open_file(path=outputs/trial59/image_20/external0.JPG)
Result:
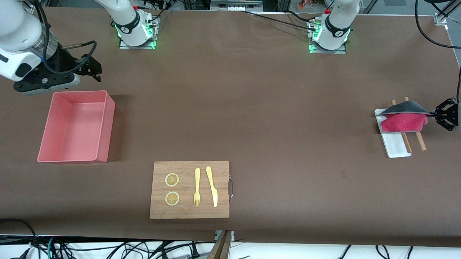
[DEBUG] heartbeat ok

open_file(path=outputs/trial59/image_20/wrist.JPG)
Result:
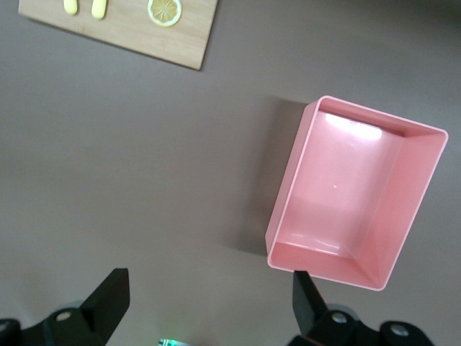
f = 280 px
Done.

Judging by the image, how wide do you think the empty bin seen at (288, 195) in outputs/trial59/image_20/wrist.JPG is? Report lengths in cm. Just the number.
25.2

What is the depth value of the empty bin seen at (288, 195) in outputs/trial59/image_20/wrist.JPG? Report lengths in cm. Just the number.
49.8

